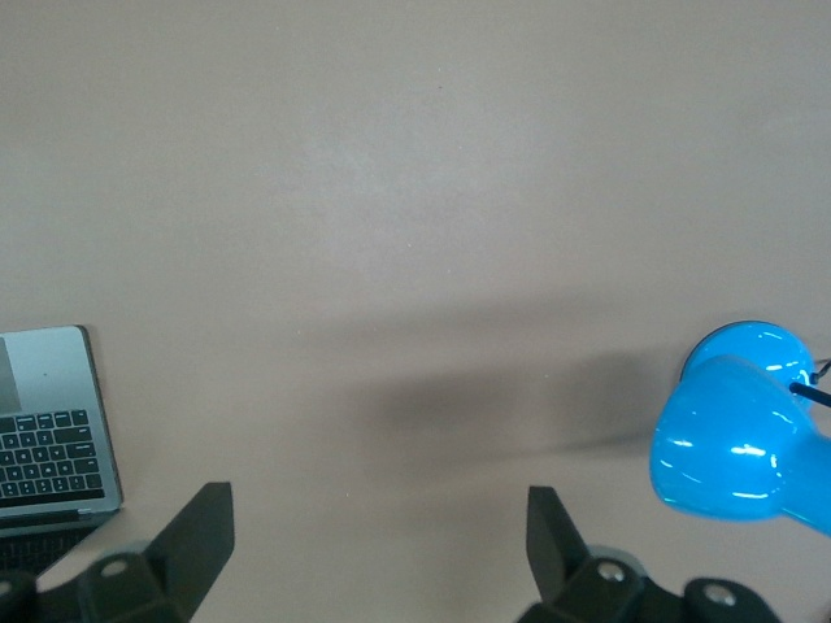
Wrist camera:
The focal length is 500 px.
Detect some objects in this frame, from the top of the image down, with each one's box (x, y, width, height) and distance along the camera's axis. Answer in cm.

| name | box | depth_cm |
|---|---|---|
| blue desk lamp | [651, 322, 180, 214] | 29.9 |
| silver laptop | [0, 326, 122, 249] | 55.1 |

